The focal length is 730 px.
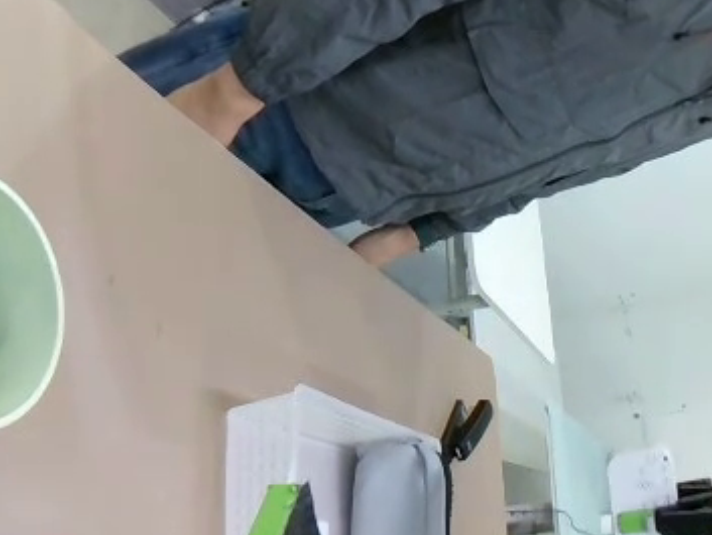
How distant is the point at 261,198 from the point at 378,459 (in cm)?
28.1

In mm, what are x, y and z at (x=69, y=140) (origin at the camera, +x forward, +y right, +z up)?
(485, -203, 88)

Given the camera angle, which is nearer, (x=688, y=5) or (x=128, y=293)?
(x=128, y=293)

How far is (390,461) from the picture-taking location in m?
0.711

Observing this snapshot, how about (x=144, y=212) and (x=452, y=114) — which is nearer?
(x=144, y=212)

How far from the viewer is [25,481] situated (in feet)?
1.305

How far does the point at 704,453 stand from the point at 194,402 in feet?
10.292

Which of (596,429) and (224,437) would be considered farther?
(596,429)

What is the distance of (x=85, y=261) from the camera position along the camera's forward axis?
0.482 meters

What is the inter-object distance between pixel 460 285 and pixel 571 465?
0.970 meters

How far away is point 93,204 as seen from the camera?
1.634 ft

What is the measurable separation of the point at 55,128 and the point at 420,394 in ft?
1.967

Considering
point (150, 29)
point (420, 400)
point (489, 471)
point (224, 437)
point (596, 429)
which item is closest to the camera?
point (224, 437)

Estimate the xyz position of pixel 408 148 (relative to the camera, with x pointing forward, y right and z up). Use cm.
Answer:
(75.1, 5.3, 12.4)

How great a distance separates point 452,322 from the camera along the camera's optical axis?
148.0 centimetres

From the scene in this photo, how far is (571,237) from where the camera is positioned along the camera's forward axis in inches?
132.12

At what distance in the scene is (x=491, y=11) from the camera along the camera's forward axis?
636mm

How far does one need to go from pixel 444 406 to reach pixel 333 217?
1.032 feet

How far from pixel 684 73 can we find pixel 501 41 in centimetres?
18.5

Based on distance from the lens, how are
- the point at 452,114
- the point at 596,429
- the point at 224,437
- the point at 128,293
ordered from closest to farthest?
the point at 128,293
the point at 224,437
the point at 452,114
the point at 596,429

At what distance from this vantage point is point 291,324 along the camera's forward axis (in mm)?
702

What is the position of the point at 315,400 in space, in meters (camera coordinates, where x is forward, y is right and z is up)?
(0.589, -0.034, -0.108)

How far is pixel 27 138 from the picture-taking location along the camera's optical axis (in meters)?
0.450
